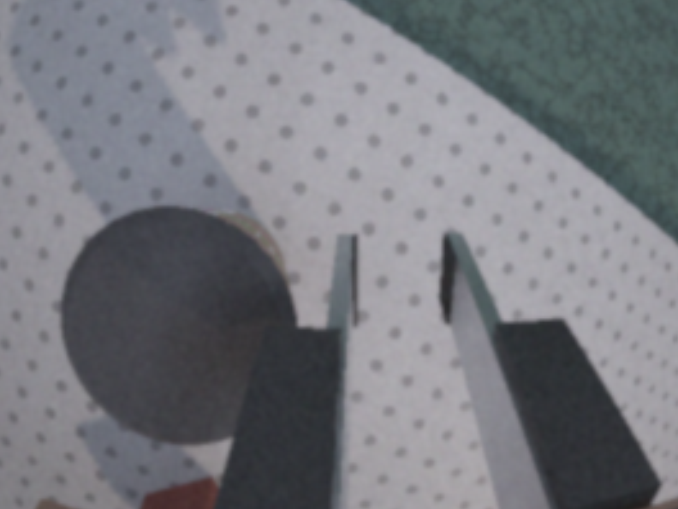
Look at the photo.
[INFO] pixel (42, 194)/the can @ (173, 317) farther from lens: Pixel (42, 194)
[INFO] pixel (378, 91) camera range: 235 millimeters
[INFO] distance from camera to pixel (602, 302): 267 millimeters
[INFO] distant one of pixel (363, 1), pixel (173, 129): Pixel (363, 1)
[INFO] pixel (16, 152) depth (from camera): 210 millimeters
[INFO] camera depth of pixel (60, 19): 206 millimeters
